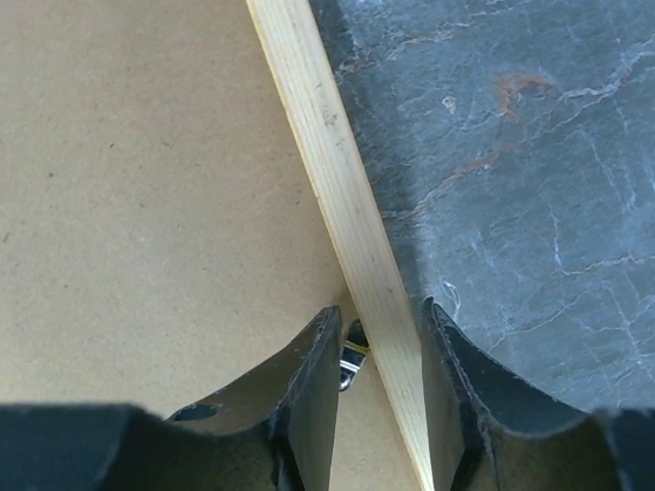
From the lens, pixel (x=49, y=24) is about 15 cm away.
The z-distance from the camera to pixel (x=279, y=107) is 15 cm.
The Euclidean distance from pixel (x=638, y=49) to pixel (x=482, y=124) measures 5 cm.
The estimated depth of pixel (x=122, y=134) from the camera is 15 cm.
From the viewpoint of this photo, pixel (x=638, y=49) is 15 cm away.
Relative to the camera, pixel (x=632, y=263) sits at a depth of 16 cm.
Along the camera's viewing axis, pixel (x=482, y=124) is 15 cm out.
The distance of pixel (x=279, y=107) from pixel (x=632, y=263) is about 12 cm.
